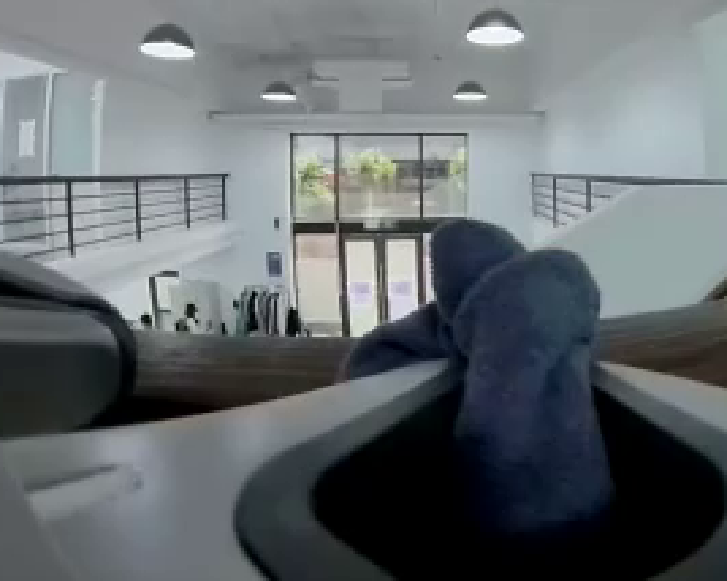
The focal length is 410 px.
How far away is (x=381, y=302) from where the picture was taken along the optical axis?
807.7 cm

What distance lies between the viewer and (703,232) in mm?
1343

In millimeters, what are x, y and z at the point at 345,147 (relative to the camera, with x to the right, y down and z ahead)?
(-416, -2517, 7375)

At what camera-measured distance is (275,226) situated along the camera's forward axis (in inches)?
304.54

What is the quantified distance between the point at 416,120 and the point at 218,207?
3.838 metres

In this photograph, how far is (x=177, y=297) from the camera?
8.103 metres

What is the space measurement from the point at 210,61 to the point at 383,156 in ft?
10.850

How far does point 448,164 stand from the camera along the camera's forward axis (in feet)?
23.500

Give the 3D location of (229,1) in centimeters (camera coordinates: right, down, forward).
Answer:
(-195.6, -335.7, 452.8)

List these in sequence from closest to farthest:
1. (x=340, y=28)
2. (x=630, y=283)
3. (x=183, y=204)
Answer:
(x=630, y=283), (x=340, y=28), (x=183, y=204)

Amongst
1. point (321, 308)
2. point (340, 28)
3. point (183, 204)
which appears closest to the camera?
point (340, 28)

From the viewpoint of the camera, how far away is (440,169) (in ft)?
23.675

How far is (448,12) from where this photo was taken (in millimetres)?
4329

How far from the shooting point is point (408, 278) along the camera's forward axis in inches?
310.33

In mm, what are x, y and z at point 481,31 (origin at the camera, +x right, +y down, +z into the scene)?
(808, -2015, 2696)

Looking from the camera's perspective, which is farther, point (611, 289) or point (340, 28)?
point (340, 28)

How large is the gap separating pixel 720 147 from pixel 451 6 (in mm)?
3718

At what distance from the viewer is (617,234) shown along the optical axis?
4.700ft

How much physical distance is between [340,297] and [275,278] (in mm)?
1219

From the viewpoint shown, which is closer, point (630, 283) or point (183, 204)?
point (630, 283)

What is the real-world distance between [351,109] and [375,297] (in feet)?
12.030

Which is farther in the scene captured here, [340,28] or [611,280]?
[340,28]

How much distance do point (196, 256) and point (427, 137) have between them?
14.141 ft
